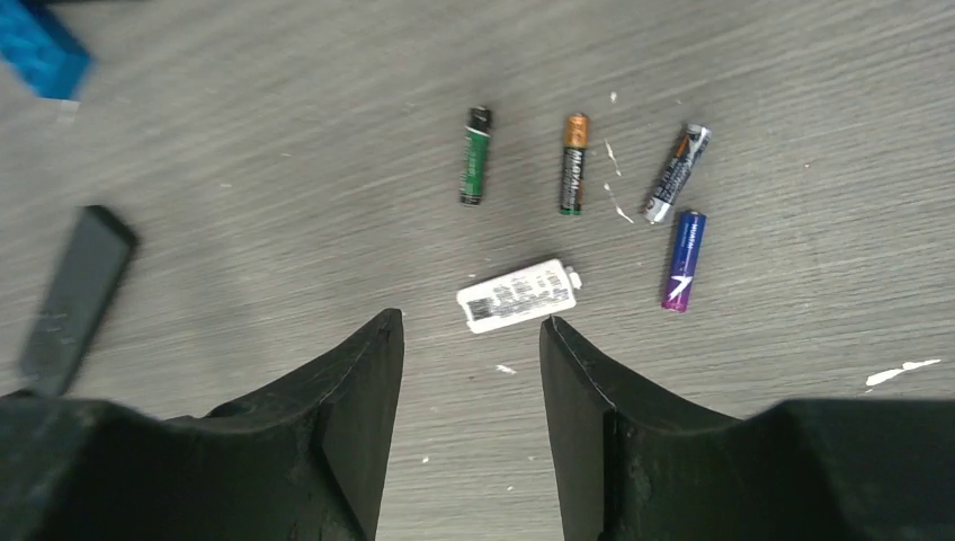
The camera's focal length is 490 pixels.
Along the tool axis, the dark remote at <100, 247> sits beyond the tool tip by 4.4 inches.
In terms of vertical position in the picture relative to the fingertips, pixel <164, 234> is further up.
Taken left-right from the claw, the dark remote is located 8.8 inches left.
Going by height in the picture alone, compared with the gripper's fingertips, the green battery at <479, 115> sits higher.
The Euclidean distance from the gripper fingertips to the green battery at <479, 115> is 4.3 inches.
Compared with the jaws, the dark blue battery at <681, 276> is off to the right.
